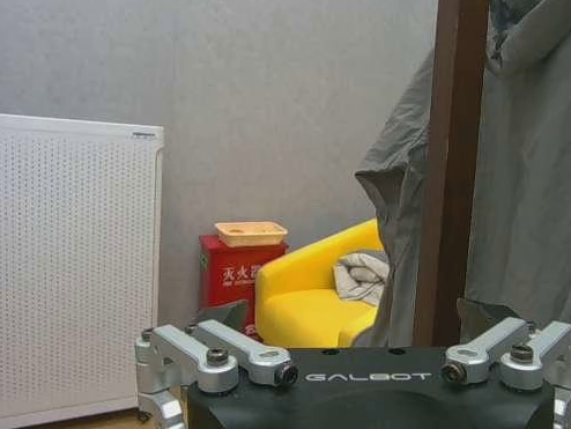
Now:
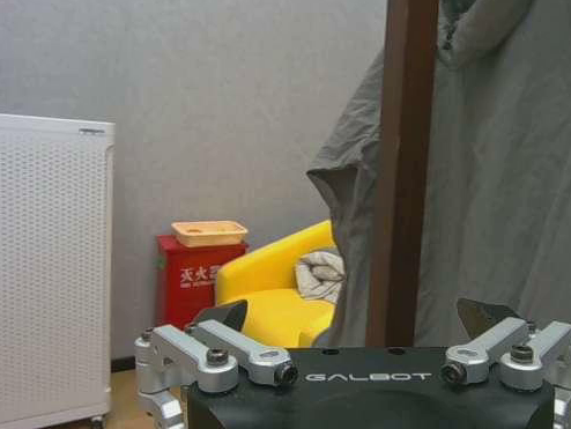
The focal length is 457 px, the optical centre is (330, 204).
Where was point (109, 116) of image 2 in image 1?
[158, 120]
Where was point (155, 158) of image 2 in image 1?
[200, 161]
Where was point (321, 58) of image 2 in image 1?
[360, 63]
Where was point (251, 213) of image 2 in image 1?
[291, 214]
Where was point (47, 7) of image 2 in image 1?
[104, 18]
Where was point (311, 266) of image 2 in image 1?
[349, 267]
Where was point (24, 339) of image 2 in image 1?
[80, 330]
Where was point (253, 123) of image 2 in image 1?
[293, 126]
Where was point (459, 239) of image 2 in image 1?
[506, 241]
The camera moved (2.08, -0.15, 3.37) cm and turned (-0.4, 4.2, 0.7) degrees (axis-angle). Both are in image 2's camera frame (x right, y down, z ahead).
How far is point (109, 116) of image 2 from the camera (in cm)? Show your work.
Match in image 1: (158, 120)
Lens distortion: small
With the camera's turn undone = (158, 120) rotated by (0.4, -4.2, -0.7) degrees = (117, 116)
Parallax in x = 117 - 109 = 8 px, too small to triangulate
Depth by eye ≈ 178.9 cm
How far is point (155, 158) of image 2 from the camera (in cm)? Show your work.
Match in image 1: (200, 161)
Lens distortion: small
With the camera's turn undone = (200, 161) rotated by (0.4, -4.2, -0.7) degrees = (162, 159)
Parallax in x = 162 - 155 = 7 px, too small to triangulate
Depth by eye ≈ 191.1 cm
